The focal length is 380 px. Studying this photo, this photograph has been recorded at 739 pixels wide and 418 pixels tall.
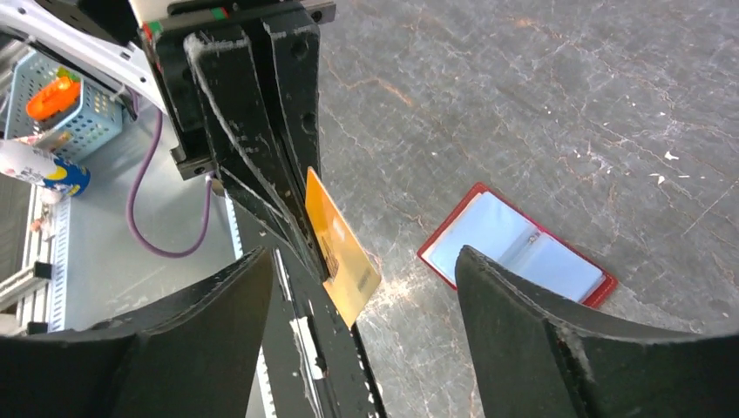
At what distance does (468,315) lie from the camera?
131mm

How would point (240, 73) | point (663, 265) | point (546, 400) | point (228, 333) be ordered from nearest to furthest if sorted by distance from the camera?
point (546, 400) < point (228, 333) < point (240, 73) < point (663, 265)

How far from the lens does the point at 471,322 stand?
12.6cm

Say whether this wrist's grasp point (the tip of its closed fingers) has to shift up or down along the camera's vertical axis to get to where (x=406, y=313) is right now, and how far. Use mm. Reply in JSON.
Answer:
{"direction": "down", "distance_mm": 92}

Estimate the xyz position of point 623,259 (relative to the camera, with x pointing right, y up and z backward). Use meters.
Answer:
(0.230, -0.045, -0.336)

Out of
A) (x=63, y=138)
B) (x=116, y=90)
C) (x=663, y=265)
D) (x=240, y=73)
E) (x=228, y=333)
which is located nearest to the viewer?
(x=228, y=333)

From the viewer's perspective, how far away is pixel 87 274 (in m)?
0.61

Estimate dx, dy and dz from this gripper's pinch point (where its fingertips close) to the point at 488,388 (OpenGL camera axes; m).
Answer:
(0.037, -0.036, 0.040)

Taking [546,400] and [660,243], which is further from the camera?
[660,243]

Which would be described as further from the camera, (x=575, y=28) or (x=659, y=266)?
(x=575, y=28)

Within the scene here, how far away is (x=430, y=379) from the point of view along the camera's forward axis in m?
0.36

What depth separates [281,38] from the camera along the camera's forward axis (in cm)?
14.4

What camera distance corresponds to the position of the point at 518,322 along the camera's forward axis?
0.288 feet

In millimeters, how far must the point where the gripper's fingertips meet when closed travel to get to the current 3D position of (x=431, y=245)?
258

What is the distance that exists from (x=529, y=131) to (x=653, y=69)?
13.2 cm

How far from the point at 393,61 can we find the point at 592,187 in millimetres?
302

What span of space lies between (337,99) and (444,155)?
0.19m

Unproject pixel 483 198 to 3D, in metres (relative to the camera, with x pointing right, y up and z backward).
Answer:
(0.120, 0.012, -0.391)

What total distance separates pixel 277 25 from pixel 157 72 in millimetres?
53

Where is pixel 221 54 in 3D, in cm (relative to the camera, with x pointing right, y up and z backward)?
(-5.3, 5.6, -13.5)

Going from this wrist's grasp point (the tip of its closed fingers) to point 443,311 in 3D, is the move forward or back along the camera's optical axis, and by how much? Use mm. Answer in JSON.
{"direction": "forward", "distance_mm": 233}

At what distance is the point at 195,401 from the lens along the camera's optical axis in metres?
0.08

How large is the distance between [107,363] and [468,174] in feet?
1.32

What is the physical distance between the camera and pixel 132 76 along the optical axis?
39.1 cm

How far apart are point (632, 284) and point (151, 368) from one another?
378 millimetres

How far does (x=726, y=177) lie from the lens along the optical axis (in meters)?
0.33

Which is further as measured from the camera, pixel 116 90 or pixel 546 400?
pixel 116 90
